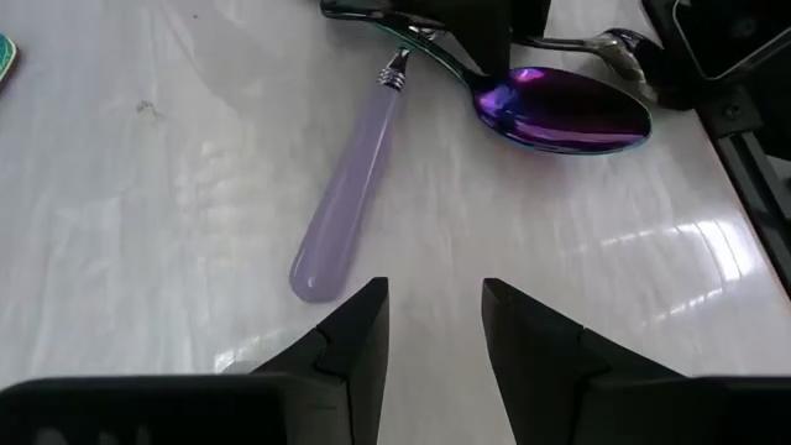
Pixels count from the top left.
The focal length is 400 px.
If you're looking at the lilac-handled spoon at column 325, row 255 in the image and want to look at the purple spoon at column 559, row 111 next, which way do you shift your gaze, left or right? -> right
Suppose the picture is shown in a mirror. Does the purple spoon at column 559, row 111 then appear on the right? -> no
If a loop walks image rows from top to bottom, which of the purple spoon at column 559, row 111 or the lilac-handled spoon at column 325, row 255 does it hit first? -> the purple spoon
